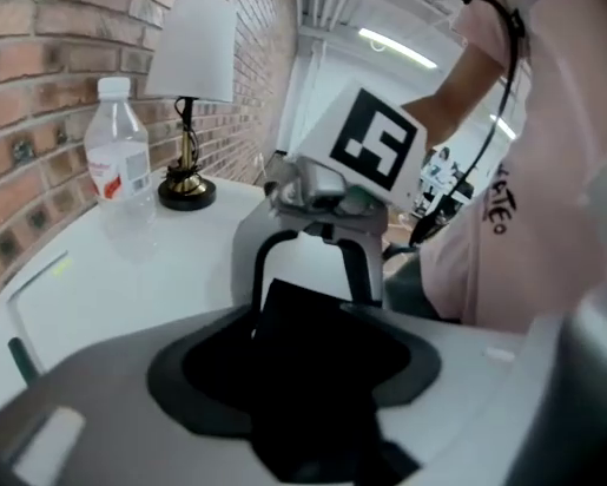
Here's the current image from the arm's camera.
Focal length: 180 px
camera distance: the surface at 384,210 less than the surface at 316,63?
Yes
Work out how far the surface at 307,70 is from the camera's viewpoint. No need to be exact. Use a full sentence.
The distance between the lens and the surface at 307,70 is 2.4 m.
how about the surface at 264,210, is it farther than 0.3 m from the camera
No
